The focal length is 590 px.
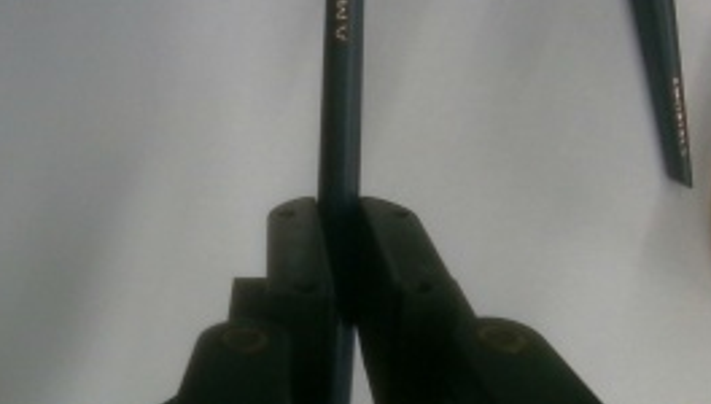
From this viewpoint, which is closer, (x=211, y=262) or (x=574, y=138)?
(x=211, y=262)

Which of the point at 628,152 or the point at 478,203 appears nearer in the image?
the point at 478,203

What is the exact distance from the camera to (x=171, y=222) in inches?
6.40

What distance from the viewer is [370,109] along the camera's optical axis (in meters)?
0.189

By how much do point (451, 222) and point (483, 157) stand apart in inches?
1.00

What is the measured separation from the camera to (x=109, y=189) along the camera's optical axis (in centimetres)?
15.4

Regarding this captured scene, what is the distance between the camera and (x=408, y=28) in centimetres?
19.4

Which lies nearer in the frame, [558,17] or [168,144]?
[168,144]

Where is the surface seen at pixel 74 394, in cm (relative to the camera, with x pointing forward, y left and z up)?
(15.3, 7.8, -5.4)

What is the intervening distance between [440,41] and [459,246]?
69 mm

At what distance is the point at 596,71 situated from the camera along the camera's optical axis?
9.08 inches

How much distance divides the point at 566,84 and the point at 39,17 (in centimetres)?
17.8

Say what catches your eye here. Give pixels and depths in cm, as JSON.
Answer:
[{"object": "dark green pencil", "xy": [340, 57], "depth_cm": 9.8}]

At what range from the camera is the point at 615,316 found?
0.244m

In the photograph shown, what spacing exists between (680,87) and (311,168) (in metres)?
0.154

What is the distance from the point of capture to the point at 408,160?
197 millimetres

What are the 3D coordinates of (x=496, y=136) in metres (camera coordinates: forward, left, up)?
(0.212, -0.048, 0.023)

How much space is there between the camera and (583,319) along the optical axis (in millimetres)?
236
